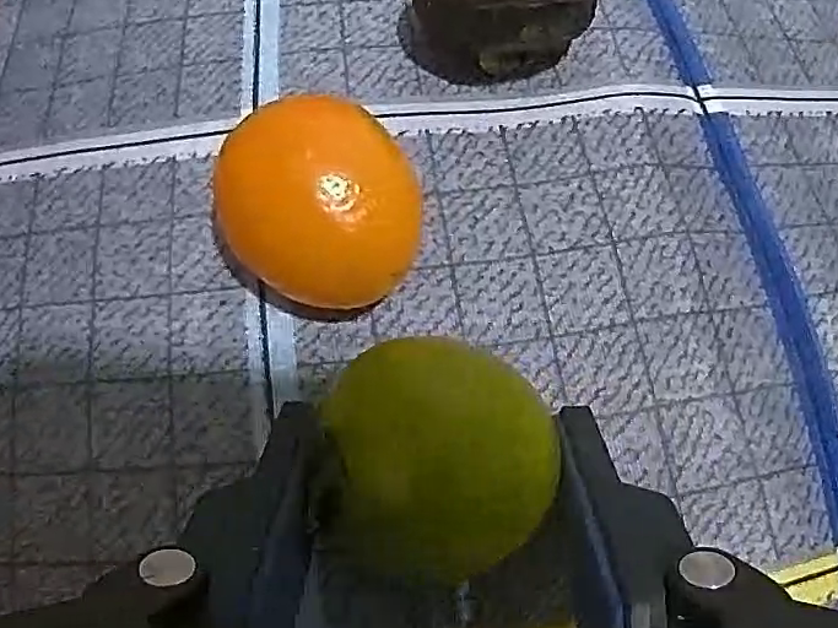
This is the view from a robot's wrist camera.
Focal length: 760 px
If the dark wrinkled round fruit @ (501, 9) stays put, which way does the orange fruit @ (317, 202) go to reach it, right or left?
right
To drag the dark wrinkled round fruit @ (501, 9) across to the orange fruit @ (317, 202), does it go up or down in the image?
down
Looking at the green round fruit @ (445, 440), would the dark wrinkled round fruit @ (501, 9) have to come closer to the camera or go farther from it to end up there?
closer
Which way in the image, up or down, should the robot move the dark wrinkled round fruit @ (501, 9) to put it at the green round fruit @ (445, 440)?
down
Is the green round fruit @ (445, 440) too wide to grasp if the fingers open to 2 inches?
no
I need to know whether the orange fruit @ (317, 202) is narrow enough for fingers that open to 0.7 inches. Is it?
no
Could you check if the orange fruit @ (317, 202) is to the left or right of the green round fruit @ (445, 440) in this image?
left
